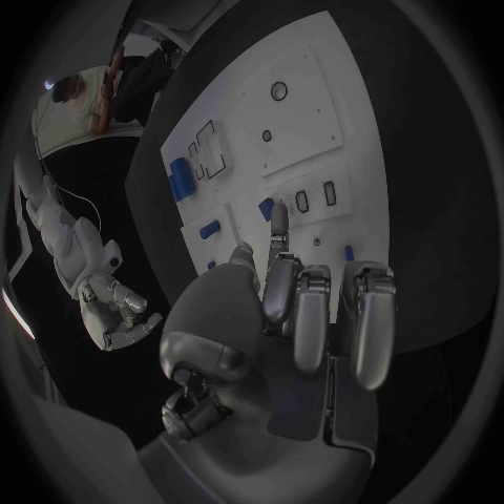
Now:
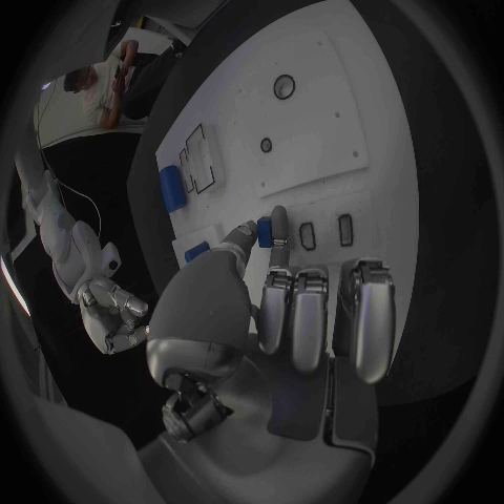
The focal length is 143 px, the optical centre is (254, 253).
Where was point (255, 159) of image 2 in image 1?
[258, 146]
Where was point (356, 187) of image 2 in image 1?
[335, 161]
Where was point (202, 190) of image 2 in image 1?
[212, 176]
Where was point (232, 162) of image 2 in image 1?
[238, 150]
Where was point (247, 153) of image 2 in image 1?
[251, 143]
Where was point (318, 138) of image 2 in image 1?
[306, 128]
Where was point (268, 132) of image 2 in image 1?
[268, 126]
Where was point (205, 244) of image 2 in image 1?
[216, 222]
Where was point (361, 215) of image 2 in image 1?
[340, 181]
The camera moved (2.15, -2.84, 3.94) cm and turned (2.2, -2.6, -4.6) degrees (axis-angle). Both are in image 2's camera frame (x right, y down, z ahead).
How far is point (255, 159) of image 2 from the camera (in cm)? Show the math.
Same point in image 1: (258, 146)
Lens distortion: too large to triangulate
Depth by eye ≈ 13.7 cm
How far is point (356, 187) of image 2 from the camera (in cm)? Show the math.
Same point in image 1: (335, 161)
Lens distortion: too large to triangulate
Depth by eye ≈ 10.3 cm
